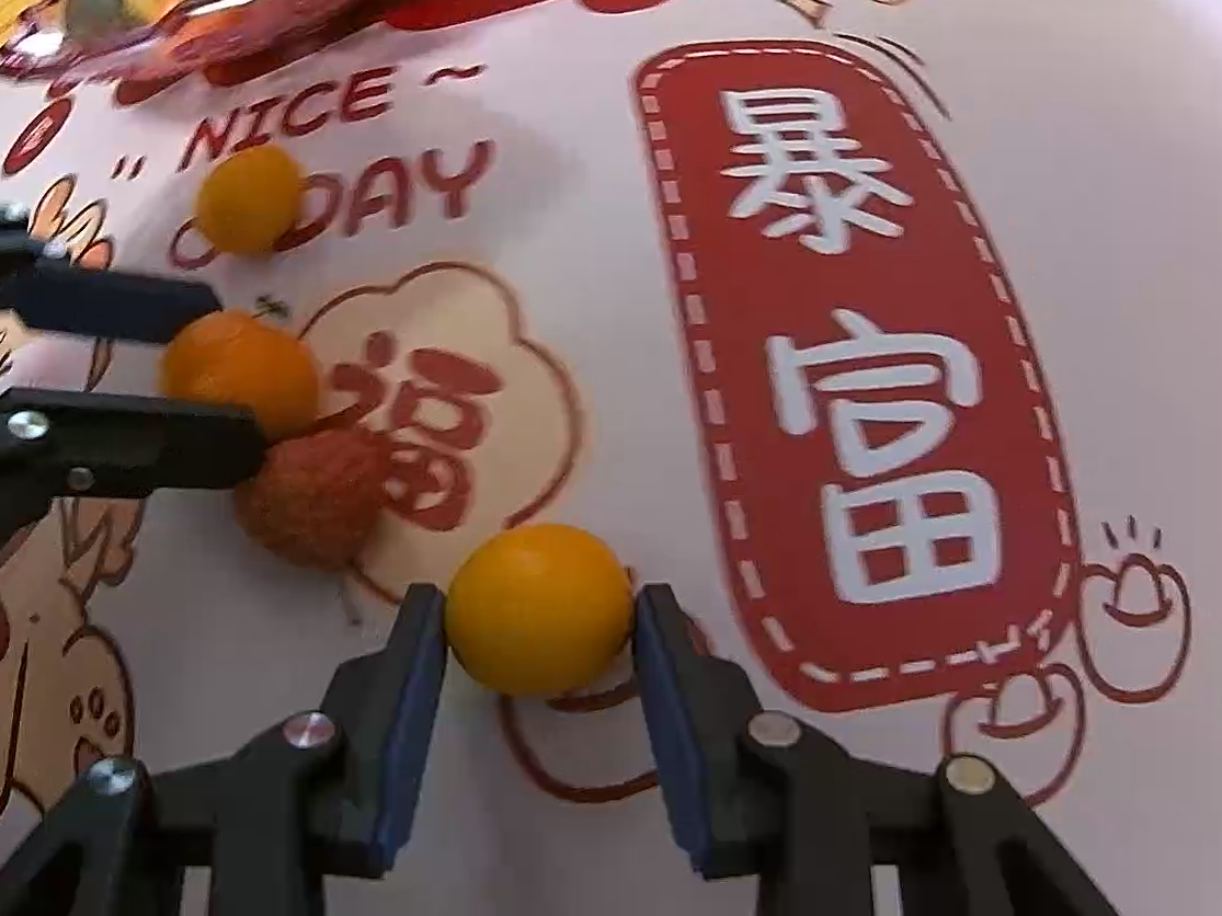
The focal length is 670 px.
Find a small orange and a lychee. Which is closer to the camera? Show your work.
Small orange: pixel (538, 606), depth ≈ 10.6 cm
Lychee: pixel (310, 500), depth ≈ 13.1 cm
Comparison: 10.6 < 13.1
Closer to the camera: small orange
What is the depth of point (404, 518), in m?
0.15
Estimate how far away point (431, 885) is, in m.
0.12
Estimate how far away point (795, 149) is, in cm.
17.5
